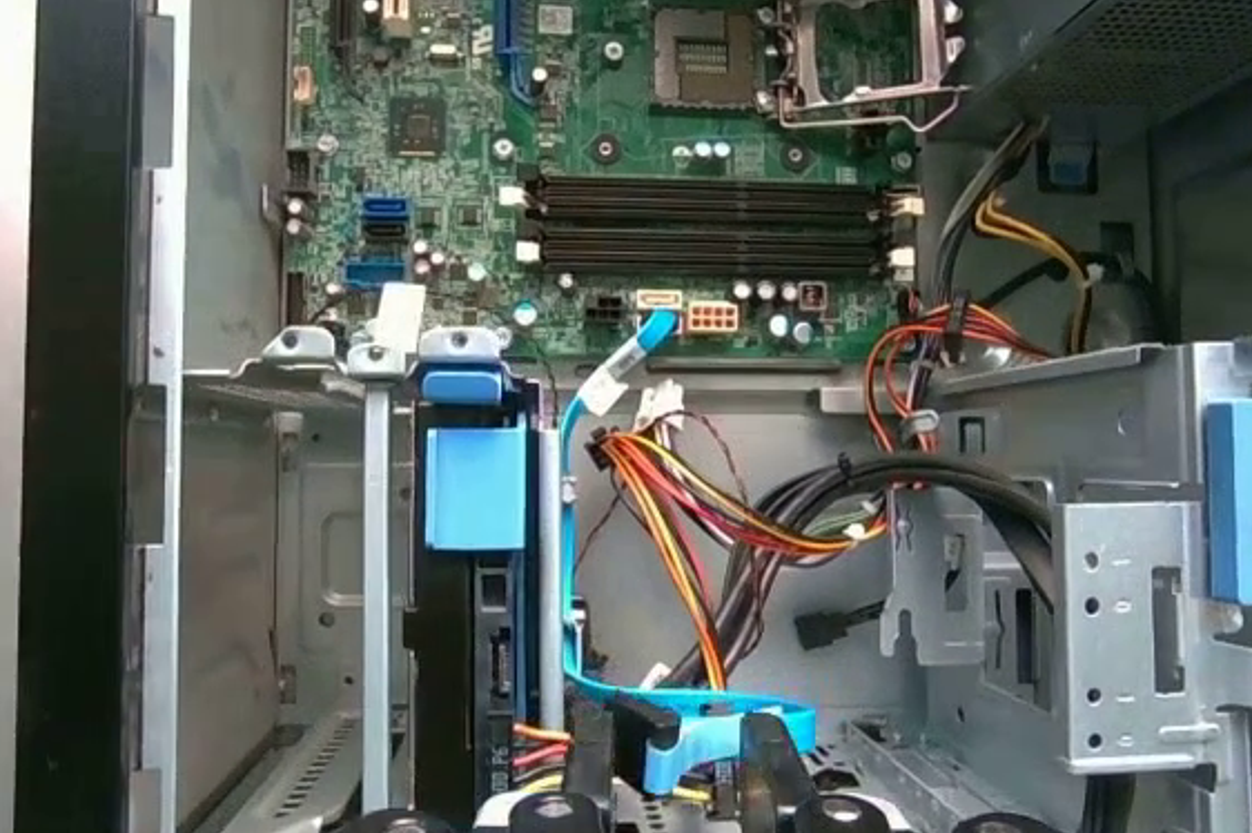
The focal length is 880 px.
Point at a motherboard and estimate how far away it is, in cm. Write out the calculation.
Location: (538, 132)
Edge pixels: (290, 115), (872, 115)
Apparent size = 872 - 290 = 582 px
Physical size ≈ 22.3 cm
Depth = focal length · physical size / apparent size = 880 · 22.3 / 582 = 33.7 cm
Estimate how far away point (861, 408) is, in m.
0.348
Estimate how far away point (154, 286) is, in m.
0.177
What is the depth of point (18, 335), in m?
0.335
